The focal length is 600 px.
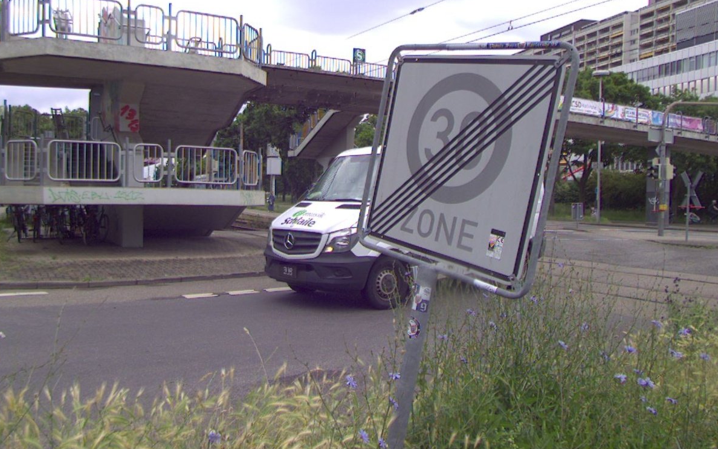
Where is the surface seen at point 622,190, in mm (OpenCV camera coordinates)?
(28358, -3597, 68148)

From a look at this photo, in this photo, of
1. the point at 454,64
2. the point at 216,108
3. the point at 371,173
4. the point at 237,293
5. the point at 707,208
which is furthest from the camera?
the point at 707,208

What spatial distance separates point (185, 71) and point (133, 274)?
5307 mm

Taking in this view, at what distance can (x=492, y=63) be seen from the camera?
234 cm

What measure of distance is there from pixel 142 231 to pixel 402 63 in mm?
15871

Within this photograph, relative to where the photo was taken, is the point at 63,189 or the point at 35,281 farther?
the point at 63,189

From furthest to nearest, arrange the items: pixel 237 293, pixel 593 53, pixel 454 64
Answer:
pixel 237 293, pixel 454 64, pixel 593 53

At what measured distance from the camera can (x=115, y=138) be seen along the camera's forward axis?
1429cm

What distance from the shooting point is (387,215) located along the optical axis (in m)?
2.70

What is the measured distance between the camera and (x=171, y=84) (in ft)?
48.0

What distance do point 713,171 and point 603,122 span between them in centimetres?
3086

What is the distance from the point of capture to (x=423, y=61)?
8.49ft

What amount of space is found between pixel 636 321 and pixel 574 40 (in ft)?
19.9

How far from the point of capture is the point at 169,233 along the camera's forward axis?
16775mm

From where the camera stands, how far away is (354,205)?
2791 mm

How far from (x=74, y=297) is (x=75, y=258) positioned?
3707mm

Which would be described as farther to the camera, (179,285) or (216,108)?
(216,108)

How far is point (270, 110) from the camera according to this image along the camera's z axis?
41315 mm

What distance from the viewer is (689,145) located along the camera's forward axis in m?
42.4

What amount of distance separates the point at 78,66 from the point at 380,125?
12008 mm

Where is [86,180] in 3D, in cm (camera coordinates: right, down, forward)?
(-657, -101, 1372)

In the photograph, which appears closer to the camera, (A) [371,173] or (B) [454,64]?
(B) [454,64]

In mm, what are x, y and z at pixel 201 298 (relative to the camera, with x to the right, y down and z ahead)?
(-2182, 990, 8096)
